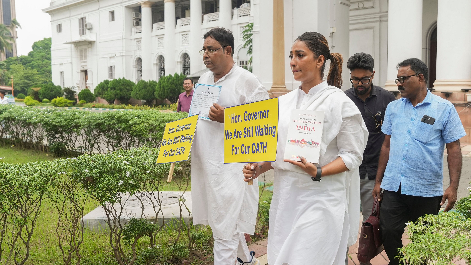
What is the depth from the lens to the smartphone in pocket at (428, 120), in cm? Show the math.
Edge pixels: (421, 118), (434, 123)
Actual span across the line of sight ≈ 9.8 cm
Span in the image = √((434 − 421)² + (123 − 118)²) = 14 px
Focal length ≈ 410 px
Distance from the camera = focal length × actual span ÷ span in the image = 410 × 9.8 ÷ 14 = 287.0 cm
